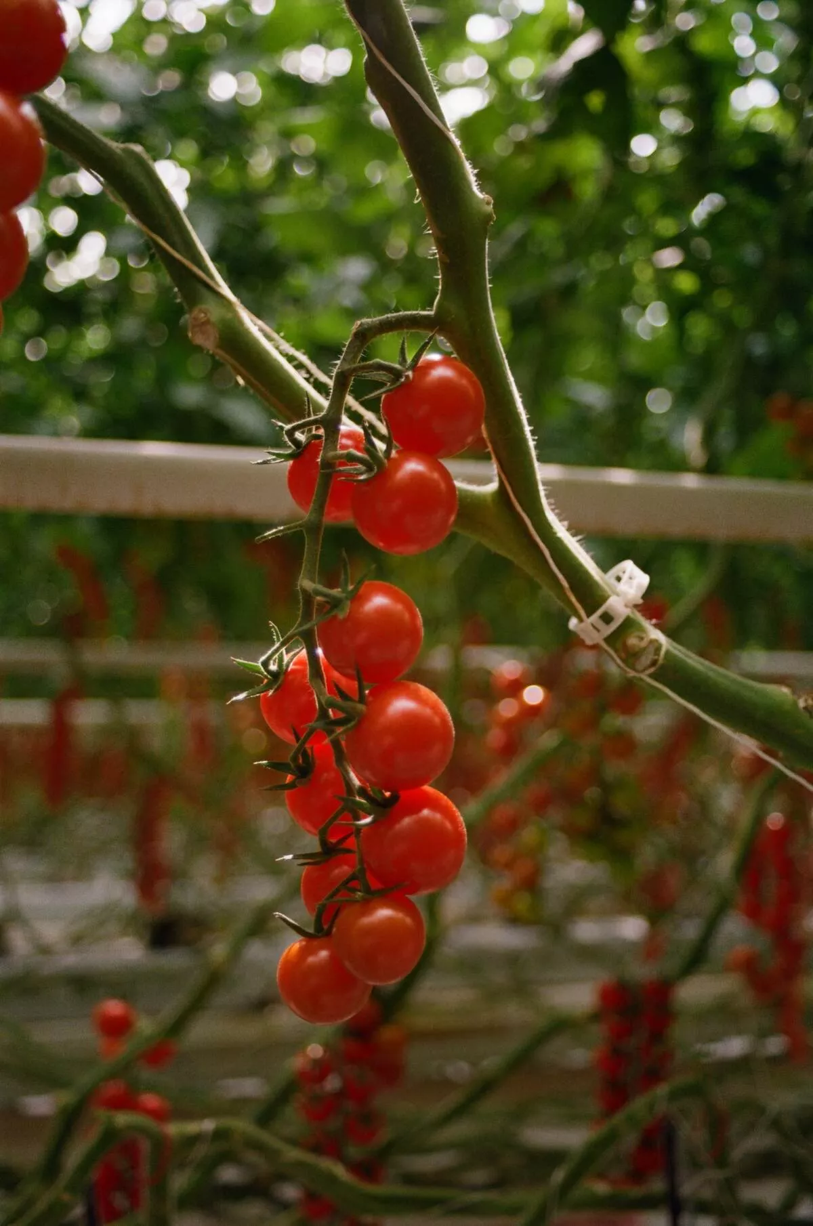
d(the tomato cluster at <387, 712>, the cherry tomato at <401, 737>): 0.8 centimetres
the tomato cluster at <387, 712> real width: 4.9 centimetres
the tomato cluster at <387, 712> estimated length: 16.5 centimetres
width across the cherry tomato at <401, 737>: 2.7 centimetres
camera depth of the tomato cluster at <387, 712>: 40.4 centimetres
